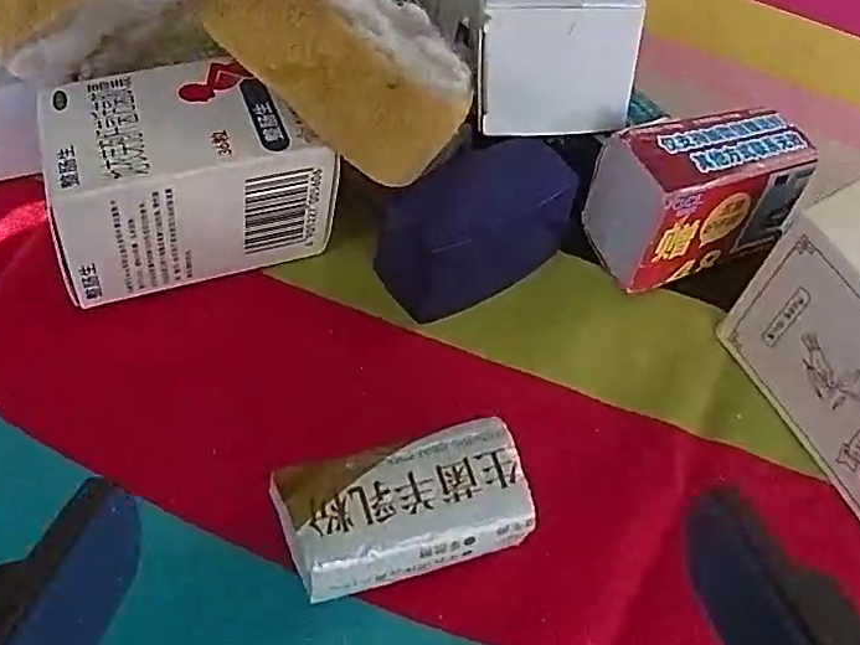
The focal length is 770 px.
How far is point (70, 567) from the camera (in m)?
0.08
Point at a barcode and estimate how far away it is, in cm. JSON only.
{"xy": [277, 211], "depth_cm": 17.9}
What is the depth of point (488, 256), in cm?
18.5
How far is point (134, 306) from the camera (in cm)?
18.4
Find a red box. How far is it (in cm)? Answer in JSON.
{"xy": [701, 194], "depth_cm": 17.6}
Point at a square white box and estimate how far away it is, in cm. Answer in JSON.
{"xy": [559, 32], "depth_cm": 17.4}
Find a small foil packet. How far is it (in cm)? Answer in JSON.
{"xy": [406, 506], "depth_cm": 13.4}
